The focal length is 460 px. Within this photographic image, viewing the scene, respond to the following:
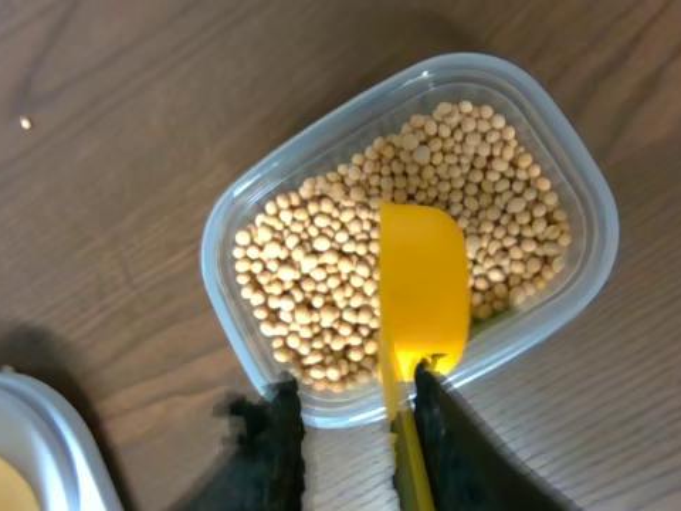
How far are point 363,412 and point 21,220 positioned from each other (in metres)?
0.283

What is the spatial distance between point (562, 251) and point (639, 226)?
0.076 m

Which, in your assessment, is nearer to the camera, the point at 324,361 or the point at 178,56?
the point at 324,361

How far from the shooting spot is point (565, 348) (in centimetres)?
23.3

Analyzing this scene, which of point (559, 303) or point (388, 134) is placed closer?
point (559, 303)

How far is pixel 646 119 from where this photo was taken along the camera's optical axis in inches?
9.04

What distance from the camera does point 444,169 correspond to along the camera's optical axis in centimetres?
20.8

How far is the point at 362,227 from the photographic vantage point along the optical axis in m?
0.214

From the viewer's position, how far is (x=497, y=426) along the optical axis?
0.786ft

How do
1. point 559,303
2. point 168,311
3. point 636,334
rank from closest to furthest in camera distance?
point 559,303 < point 636,334 < point 168,311

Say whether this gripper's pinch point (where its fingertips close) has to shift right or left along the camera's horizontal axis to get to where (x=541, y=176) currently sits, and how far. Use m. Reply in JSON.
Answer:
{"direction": "right", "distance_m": 0.082}

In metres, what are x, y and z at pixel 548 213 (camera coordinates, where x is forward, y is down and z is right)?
(0.189, -0.017, 0.086)

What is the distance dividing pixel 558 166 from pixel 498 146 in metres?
0.028

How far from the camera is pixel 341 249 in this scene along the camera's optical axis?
21.6 centimetres

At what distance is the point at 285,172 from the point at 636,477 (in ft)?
0.734

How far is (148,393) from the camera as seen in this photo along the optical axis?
28.9cm

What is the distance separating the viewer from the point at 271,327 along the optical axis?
20.4 cm

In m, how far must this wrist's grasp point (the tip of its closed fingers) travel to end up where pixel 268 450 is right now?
0.026

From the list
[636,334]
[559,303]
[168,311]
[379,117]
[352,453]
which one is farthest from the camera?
[168,311]

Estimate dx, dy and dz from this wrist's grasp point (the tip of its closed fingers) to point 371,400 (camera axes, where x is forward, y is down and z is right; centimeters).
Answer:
(8.7, 2.3, 1.1)

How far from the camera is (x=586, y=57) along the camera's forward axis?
0.238m

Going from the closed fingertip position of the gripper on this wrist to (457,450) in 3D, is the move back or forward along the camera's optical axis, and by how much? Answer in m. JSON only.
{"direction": "back", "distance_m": 0.031}

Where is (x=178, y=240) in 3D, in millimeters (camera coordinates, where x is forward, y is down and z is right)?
(289, -9, -102)

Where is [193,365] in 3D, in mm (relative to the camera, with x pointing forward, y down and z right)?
(282, 67, -90)

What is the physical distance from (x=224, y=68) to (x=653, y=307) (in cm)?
27.6

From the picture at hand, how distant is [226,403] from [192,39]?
23.0 cm

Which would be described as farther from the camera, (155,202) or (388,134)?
(155,202)
